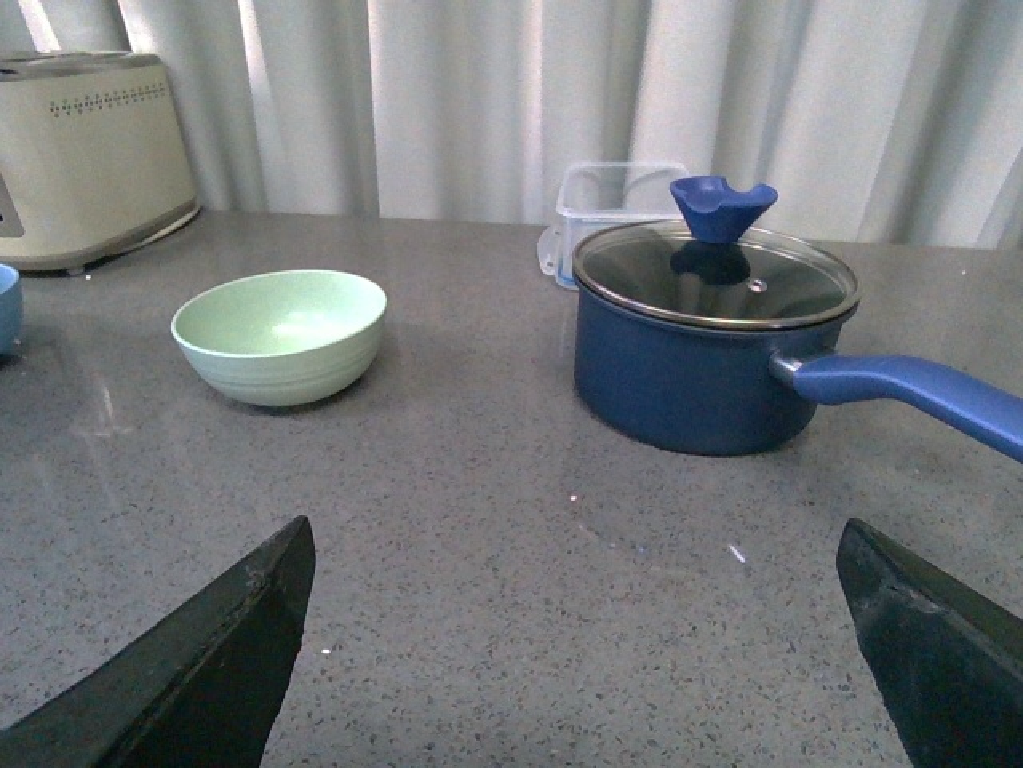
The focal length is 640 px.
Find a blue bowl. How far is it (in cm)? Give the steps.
Position in the image: (11, 312)
Endpoints: (11, 268), (11, 351)
Span in the image = 351 − 268 = 83 px
Physical span ≈ 6.2 cm
Depth = focal length × physical span ÷ span in the image = 640 × 6.2 ÷ 83 = 47.8 cm
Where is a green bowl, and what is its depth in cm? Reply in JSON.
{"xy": [275, 336], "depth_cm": 47.4}
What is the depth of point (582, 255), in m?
0.41
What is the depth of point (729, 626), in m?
0.27
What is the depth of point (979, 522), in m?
0.33
